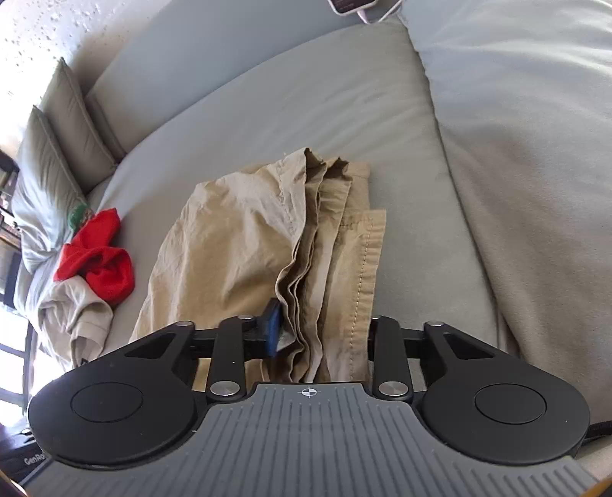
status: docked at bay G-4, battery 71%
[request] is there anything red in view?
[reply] yes, there's a crumpled red item over on the left.
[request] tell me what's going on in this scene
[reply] a black and grey gripper is reaching toward a folded tan cloth on a grey sofa. a red item and a pale cloth lie off to the left near some cushions. part of a phone with a white cable shows at the top edge.
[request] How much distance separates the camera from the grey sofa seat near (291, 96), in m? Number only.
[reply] 0.35
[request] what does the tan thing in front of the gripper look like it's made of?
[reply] woven fabric
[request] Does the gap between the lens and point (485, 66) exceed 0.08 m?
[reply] Yes
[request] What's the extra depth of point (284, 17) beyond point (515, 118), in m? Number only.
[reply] 0.26
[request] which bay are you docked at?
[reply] bay G-4
